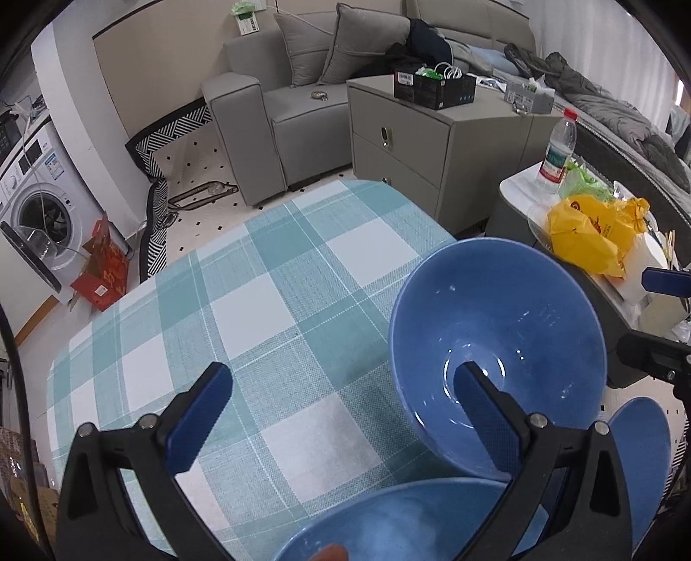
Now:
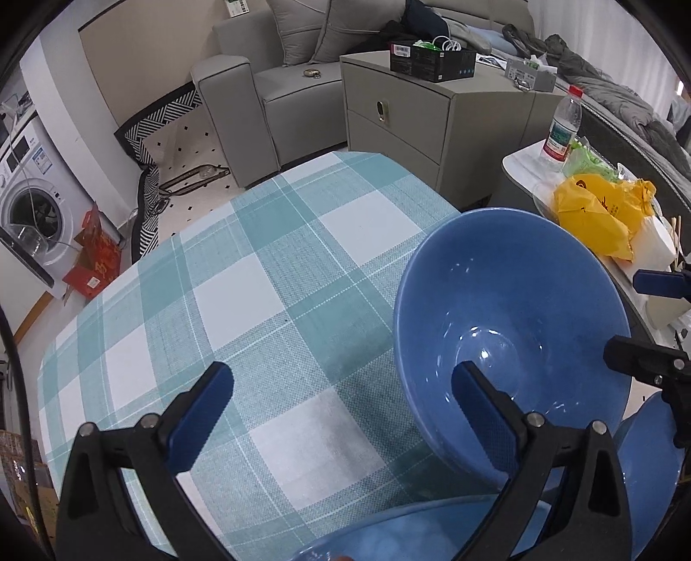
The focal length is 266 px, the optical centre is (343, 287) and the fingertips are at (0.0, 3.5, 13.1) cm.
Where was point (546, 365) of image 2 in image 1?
[527, 375]
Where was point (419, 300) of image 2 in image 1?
[414, 317]
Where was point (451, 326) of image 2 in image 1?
[441, 340]
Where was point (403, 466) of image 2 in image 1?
[399, 462]
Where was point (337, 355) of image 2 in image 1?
[342, 365]
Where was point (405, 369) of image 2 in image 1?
[399, 378]
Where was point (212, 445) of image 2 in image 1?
[225, 444]
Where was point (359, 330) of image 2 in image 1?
[361, 343]
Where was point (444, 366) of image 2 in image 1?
[435, 375]
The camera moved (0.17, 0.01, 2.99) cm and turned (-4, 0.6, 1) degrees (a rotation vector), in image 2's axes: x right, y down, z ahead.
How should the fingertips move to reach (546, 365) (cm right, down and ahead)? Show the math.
In image 1: (527, 375)
Lens distortion: too large to triangulate
Depth by eye ~ 15.4 cm
Right of the camera ~ 15.6 cm
Down from the camera ~ 6.0 cm
From the fingertips = (right, down, depth) - fingertips = (15.6, 6.0, 15.4) - (0.0, 3.5, 13.1) = (15.6, 2.5, 2.3) cm
Between the fingers? no
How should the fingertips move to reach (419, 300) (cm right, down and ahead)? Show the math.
In image 1: (414, 317)
Lens distortion: small
Corrected for the turn = (414, 317) rotated by (4, -0.6, -1) degrees = (411, 297)
Disparity in x = 411 - 419 = -8 px, too small to triangulate
Depth by eye ~ 13.7 cm
Right of the camera ~ 4.1 cm
Down from the camera ~ 0.7 cm
From the fingertips = (right, down, depth) - fingertips = (4.1, 0.7, 13.7) - (0.0, 3.5, 13.1) = (4.1, -2.8, 0.6) cm
Between the fingers? no
